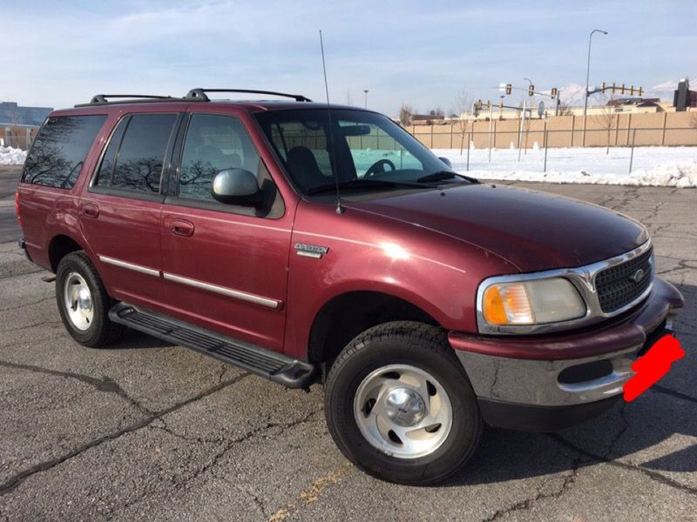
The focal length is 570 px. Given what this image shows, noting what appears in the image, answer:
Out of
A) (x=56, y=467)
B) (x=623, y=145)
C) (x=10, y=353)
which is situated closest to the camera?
(x=56, y=467)

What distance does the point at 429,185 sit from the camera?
11.7ft

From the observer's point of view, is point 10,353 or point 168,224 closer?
point 168,224

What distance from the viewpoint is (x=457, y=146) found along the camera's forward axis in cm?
5778

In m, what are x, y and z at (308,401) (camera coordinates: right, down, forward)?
(-0.26, 0.91, 3.67)

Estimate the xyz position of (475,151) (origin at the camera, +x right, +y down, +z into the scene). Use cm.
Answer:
(1073, -926, 4812)

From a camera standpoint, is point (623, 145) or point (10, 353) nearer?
point (10, 353)

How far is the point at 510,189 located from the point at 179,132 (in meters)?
2.22

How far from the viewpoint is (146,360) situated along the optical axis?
436cm

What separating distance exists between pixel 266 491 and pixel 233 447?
467 mm

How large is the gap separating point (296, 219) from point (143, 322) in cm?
169

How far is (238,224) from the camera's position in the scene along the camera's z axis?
3.24m

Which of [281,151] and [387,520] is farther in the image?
[281,151]

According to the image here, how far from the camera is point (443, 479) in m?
2.72

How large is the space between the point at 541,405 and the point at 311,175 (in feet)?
5.74

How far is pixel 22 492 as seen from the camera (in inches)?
108

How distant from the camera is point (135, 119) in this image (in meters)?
4.11

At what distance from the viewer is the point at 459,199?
317cm

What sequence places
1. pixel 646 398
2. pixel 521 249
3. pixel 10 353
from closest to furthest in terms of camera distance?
pixel 521 249 < pixel 646 398 < pixel 10 353

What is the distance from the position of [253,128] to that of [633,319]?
7.47 feet

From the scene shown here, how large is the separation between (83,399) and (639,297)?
11.1 ft

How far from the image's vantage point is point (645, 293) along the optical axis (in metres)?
2.92

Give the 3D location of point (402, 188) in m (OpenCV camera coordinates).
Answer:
(0.32, -0.44, 3.43)
